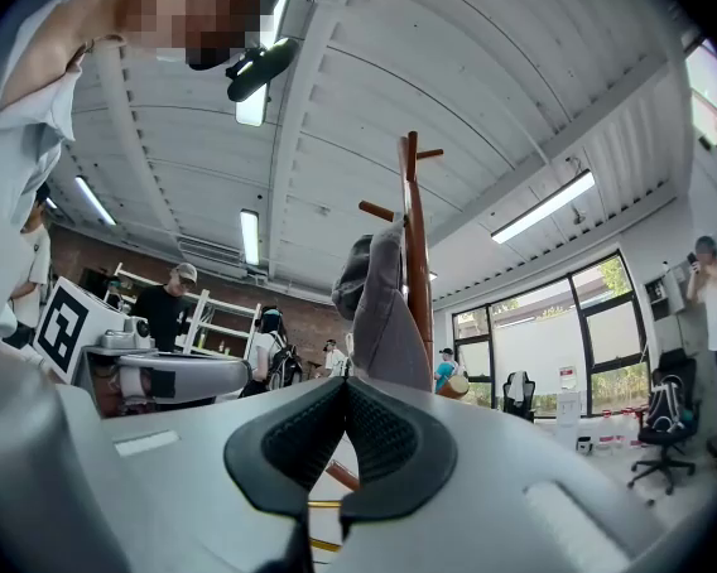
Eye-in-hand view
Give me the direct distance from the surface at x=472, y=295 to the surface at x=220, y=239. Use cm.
Around 494.9 centimeters.
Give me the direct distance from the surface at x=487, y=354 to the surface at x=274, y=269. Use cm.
Around 460.9 centimeters.
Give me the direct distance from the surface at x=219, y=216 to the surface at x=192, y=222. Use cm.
Around 68.5 centimeters.
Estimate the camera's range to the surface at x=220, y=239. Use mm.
Around 2808 millimeters.
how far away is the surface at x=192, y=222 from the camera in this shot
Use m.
Around 2.410 meters.
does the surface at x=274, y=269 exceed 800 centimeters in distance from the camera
No.
